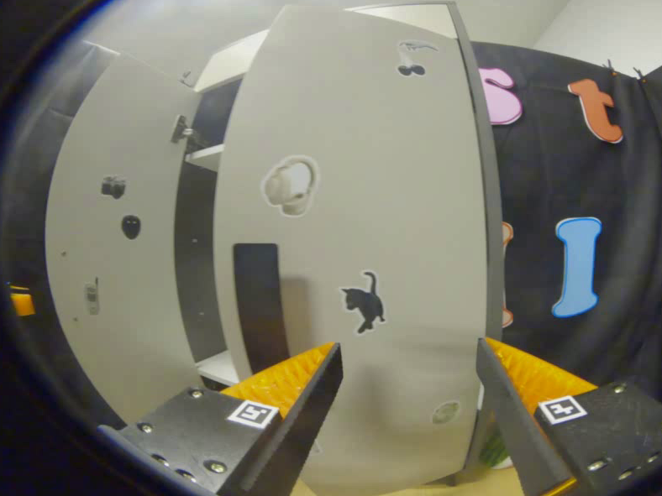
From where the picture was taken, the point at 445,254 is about 24.9 cm away.
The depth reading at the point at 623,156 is 38.5 cm.
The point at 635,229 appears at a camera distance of 39.4 cm.
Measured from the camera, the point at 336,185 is 24.0 cm away.
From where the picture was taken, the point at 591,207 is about 46.2 cm away.
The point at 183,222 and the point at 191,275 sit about 11.3 cm from each other.
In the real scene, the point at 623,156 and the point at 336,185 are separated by 87.8 cm, point to point.
